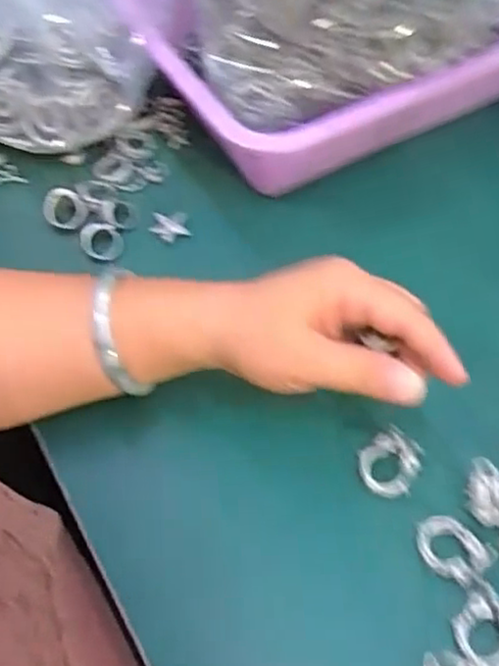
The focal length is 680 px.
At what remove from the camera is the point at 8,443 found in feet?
1.24

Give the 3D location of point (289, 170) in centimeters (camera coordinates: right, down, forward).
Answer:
(2.5, -10.4, 42.7)

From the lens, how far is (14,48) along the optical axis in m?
0.44

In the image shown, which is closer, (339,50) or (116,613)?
(116,613)

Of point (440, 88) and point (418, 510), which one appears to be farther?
point (440, 88)

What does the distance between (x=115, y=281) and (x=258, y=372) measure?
0.306 feet

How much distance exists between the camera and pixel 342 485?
373 millimetres

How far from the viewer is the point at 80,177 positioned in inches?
18.27

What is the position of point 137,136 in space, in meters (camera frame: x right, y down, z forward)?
(-0.082, -0.144, 0.486)

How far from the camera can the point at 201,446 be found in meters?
0.39

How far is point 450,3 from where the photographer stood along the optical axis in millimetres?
357

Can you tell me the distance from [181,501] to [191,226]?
0.18 meters

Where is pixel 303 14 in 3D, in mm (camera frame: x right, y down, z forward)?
(31, -181, 375)

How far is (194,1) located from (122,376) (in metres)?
0.27

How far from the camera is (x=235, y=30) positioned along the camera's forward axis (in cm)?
42.3

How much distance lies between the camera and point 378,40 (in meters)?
0.39

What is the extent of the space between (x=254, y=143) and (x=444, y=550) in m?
0.24

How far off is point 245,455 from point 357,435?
63 mm

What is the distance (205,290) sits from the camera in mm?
344

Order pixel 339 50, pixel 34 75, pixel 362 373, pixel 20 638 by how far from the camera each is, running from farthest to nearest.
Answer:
pixel 34 75 → pixel 339 50 → pixel 362 373 → pixel 20 638

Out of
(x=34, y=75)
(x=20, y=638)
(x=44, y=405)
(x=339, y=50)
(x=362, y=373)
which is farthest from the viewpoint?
(x=34, y=75)

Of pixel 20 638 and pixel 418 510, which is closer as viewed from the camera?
pixel 20 638

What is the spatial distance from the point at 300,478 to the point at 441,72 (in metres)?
0.26
